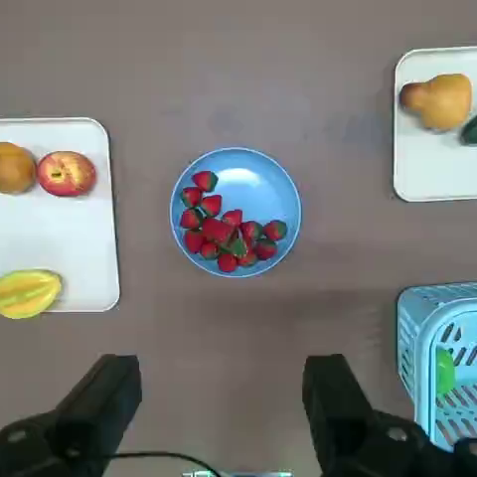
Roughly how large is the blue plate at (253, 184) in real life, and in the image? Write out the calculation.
Real size ≈ 19.8 cm
Edges: (170, 212), (300, 212)
Size in the image = 300 - 170 = 130 px
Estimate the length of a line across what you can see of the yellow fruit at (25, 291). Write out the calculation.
Real size ≈ 7.1 cm
Edges: (25, 270), (25, 317)
Size in the image = 317 - 270 = 47 px
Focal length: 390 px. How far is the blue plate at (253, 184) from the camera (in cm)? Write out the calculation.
Depth = focal length · real size / size in the image = 390 · 19.8 / 130 = 59.4 cm
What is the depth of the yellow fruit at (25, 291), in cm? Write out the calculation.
Depth = focal length · real size / size in the image = 390 · 7.1 / 47 = 58.9 cm
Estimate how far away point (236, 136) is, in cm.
58.4
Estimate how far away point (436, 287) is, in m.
0.609
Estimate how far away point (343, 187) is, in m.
0.596
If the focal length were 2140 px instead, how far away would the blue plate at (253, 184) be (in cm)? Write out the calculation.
Depth = focal length · real size / size in the image = 2140 · 19.8 / 130 = 325.9 cm
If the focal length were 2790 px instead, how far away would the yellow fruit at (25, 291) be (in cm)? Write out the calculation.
Depth = focal length · real size / size in the image = 2790 · 7.1 / 47 = 421.5 cm
